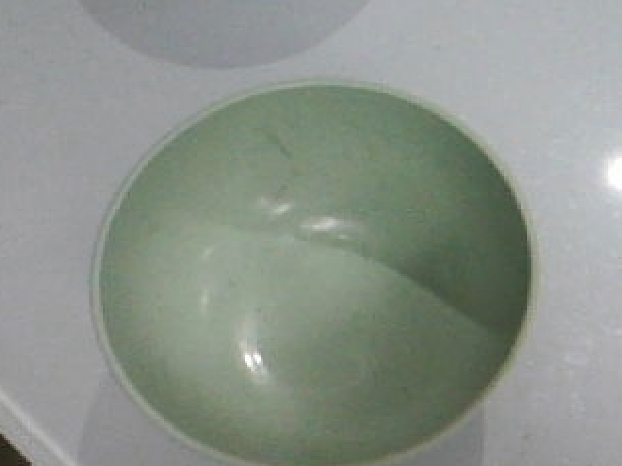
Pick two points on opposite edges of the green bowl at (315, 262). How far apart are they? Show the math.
True size ≈ 12.9 cm
Edges: (96, 277), (529, 277)
Size in pixels = 529 − 96 = 433 px
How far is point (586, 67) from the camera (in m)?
0.405
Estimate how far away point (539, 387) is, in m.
0.352
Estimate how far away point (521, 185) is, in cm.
38.3
